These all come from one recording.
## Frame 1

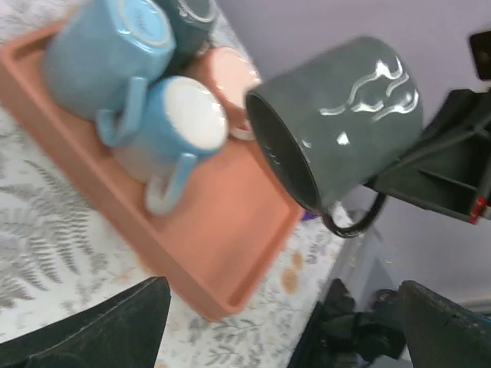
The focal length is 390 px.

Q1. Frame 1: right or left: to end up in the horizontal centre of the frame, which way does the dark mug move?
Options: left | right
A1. left

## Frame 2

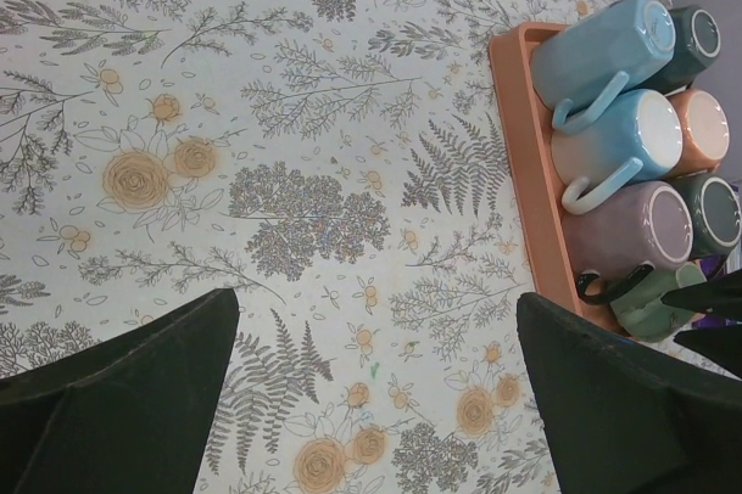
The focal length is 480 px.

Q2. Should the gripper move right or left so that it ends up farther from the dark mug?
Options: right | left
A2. left

